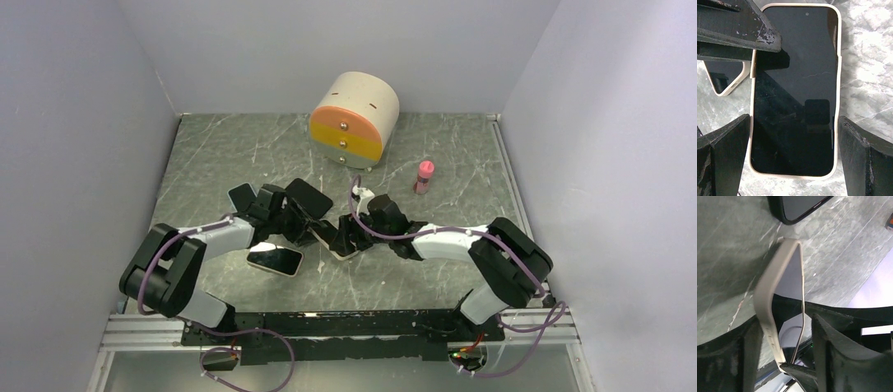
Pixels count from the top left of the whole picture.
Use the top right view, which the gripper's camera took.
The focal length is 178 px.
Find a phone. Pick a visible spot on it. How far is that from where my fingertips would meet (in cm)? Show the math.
Where the fingertips would meet: pixel (795, 119), depth ≈ 14.9 cm
Phone: pixel (795, 61), depth ≈ 15.3 cm
Ahead = object depth - fingertip depth = 15.3 - 14.9 = 0.4 cm
Right of the fingertips ≈ 0.0 cm
Down from the fingertips ≈ -5.0 cm
Distance = √(ahead² + right² + down²) = √(0.4² + 0.0² + (-5.0)²) = 5.0 cm
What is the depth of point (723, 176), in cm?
9.3
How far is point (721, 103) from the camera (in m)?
0.263
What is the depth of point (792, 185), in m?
0.202
